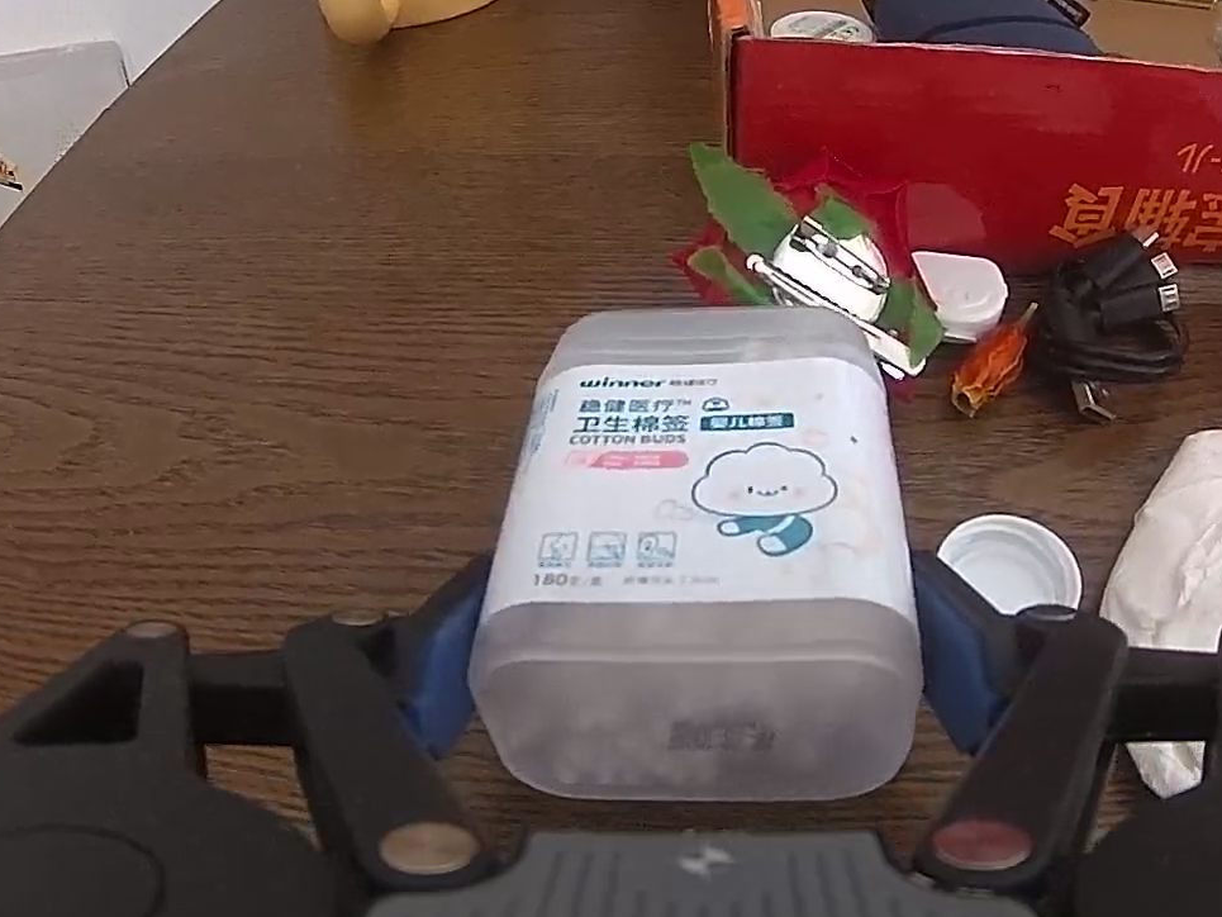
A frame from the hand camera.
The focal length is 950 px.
[request] What's the cotton bud box at column 702, row 508's width, in cm? Tell me briefly.
[reply] Best guess: 5.7 cm.
[request] What's the z-distance of the cotton bud box at column 702, row 508 from the camera, in cm? Tell me briefly.
[reply] About 13.0 cm from the camera.
[request] which is nearer, the red box at column 1158, row 153 or the table at column 208, row 255
Tell me briefly.
[reply] That's the red box.
